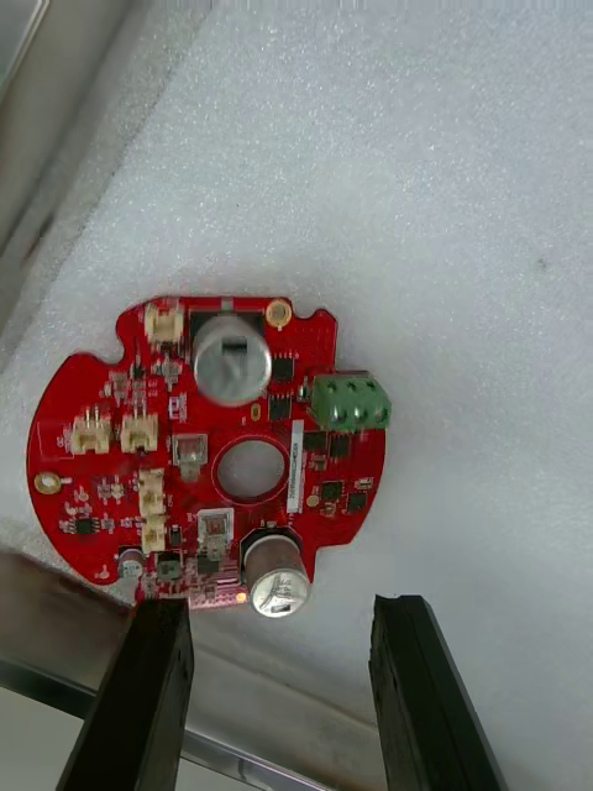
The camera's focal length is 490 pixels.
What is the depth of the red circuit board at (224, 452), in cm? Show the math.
True size: about 9.3 cm
Edges: (29, 449), (383, 455)
Apparent size = sqrt((383 - 29)^2 + (455 - 449)^2) = 354 px
Distance from the camera = focal length * true size / apparent size = 490 * 9.3 / 354 = 12.9 cm
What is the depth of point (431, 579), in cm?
15.9
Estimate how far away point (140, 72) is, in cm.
10.3
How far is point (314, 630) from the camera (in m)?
0.164
